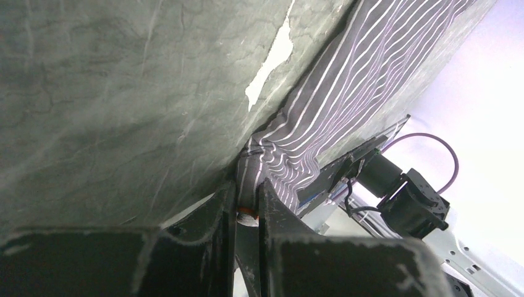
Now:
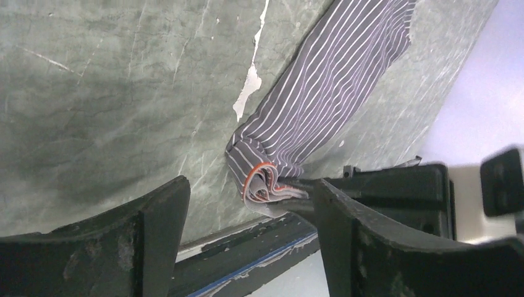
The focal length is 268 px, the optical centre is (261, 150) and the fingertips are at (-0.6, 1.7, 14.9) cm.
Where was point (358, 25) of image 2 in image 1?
out of view
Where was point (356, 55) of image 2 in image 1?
[422, 19]
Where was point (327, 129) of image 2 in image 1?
[359, 116]
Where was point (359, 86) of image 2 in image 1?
[411, 57]
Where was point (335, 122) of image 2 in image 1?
[370, 107]
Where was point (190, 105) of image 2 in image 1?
[176, 97]
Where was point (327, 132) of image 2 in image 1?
[358, 119]
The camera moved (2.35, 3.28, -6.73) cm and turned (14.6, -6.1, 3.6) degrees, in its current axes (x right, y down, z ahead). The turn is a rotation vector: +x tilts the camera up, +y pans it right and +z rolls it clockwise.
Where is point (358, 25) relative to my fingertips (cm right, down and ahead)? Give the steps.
Same point in image 1: out of view, so can't triangulate
Depth ≈ 20.8 cm
Right of the camera ≈ 7.7 cm
Down from the camera ≈ -9.8 cm
Offset = (right, down, depth) − fingertips = (7.7, -9.8, 20.8) − (-0.6, 1.7, 14.9) = (8.3, -11.5, 5.9) cm
Would the fingertips close on that exact spot? no
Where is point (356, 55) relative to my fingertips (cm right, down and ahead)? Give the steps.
Same point in image 1: (422, 19)
Lens distortion: small
With the camera's turn undone = (422, 19) rotated by (-14.6, 6.1, -3.6) degrees = (440, 80)
Parallax in x = 440 − 356 = 84 px
Pixels from centre = 440 − 261 = 179 px
Depth = (focal length × move right − pixels from centre × move ahead) / parallax = (268 × 2.35 − 179 × (-6.73)) / 84 = (629.8 − (-1204.67)) / 84 = 1834.47 / 84 = 21.8 cm
Right of the camera = (x − centre x) × depth / focal length = (356 − 261) × 21.8 / 268 = 7.7 cm
Down from the camera = (y − centre y) × depth / focal length = (55 − 150) × 21.8 / 268 = -7.7 cm
Offset = (right, down, depth) − fingertips = (7.7, -7.7, 21.8) − (-0.6, 1.7, 14.9) = (8.3, -9.4, 6.9) cm
Would the fingertips close on that exact spot? no
